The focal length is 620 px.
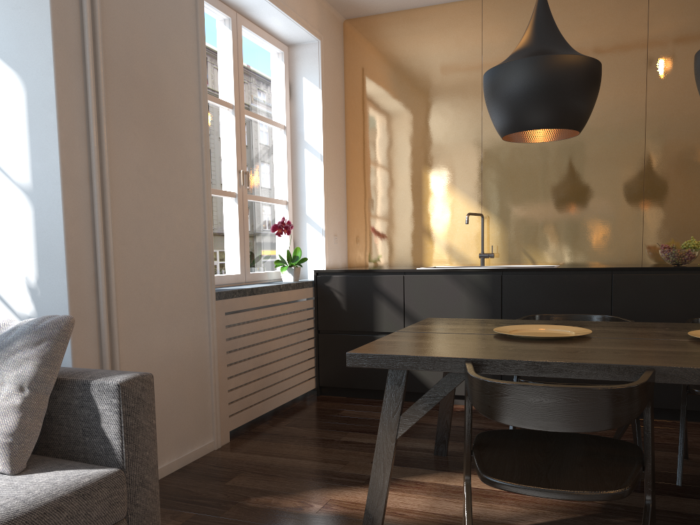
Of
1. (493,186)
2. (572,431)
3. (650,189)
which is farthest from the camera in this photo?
(493,186)

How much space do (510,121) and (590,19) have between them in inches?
101

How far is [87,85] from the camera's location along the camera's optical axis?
2385mm

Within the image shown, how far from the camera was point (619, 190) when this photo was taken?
421 cm

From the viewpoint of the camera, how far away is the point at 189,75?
119 inches

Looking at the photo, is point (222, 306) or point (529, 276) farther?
point (529, 276)

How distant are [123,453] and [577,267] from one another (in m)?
2.82

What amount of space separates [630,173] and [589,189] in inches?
10.5

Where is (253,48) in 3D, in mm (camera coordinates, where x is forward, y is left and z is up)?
(19792, 3016, 6644)

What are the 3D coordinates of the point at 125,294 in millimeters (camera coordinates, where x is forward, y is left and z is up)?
(2561, 932, -136)

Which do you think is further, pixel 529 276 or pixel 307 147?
pixel 307 147

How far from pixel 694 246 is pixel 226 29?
12.7 meters

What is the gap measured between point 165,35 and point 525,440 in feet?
7.57

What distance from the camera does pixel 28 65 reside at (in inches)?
91.0

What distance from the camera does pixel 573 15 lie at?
4.30 m

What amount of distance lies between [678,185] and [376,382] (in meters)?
2.37

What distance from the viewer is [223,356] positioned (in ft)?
10.5

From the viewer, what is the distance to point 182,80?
2.97 metres

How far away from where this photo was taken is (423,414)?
1.94 m

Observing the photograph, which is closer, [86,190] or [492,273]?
[86,190]

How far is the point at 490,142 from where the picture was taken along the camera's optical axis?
4.52m

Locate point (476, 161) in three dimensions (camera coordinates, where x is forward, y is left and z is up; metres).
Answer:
(4.55, -0.92, 0.73)

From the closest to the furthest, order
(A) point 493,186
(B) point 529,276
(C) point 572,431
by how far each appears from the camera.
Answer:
(C) point 572,431, (B) point 529,276, (A) point 493,186
